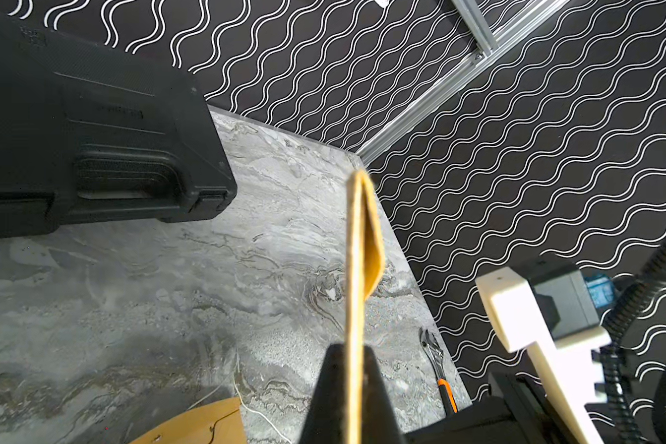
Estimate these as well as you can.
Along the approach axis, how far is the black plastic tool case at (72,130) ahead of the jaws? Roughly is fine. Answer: Roughly 20 centimetres.
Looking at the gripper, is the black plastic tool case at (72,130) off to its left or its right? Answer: Left!
